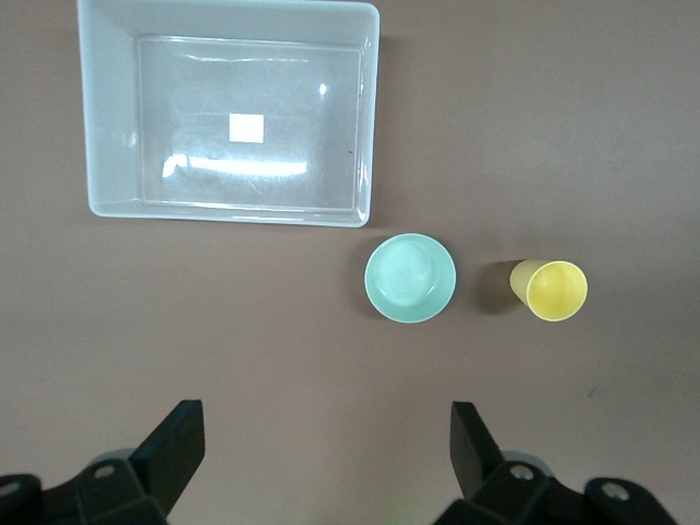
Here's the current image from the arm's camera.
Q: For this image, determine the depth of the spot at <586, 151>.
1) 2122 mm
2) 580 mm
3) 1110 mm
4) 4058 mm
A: 2
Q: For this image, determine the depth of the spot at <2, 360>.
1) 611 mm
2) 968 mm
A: 1
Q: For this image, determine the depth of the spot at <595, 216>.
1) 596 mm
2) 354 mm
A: 1
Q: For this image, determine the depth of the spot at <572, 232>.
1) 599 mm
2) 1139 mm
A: 1
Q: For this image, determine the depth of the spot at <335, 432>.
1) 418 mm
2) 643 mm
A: 2
